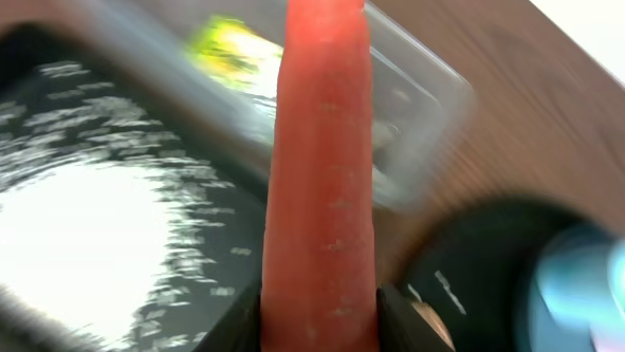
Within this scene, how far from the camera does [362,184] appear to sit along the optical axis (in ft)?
0.290

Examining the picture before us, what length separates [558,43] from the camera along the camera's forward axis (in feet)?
1.554

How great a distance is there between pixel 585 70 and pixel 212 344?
0.604 meters

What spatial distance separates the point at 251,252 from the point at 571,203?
1.238 ft

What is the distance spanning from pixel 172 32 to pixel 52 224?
197 mm

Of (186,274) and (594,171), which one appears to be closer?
(186,274)

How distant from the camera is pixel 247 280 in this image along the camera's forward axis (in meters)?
0.286

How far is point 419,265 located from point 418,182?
85 millimetres

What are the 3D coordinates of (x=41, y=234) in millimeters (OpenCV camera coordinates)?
(-202, 44, 259)

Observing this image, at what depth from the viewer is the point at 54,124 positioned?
283mm

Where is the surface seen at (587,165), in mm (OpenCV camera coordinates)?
(348, -13, 421)

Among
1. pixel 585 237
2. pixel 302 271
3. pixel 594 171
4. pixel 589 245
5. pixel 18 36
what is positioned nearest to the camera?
pixel 302 271

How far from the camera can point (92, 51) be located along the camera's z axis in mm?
307

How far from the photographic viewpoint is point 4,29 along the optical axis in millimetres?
294

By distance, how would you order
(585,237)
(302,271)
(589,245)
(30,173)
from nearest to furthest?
(302,271)
(30,173)
(589,245)
(585,237)

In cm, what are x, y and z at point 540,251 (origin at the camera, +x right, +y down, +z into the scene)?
(24.7, 8.1, 36.1)

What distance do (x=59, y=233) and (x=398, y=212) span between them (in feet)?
0.938

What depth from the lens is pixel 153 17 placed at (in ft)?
1.080

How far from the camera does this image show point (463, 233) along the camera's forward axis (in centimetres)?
34.4

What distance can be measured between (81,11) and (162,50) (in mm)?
77

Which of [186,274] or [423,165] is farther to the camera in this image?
[423,165]

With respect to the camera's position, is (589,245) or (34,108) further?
(589,245)

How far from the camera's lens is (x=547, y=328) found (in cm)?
33.7
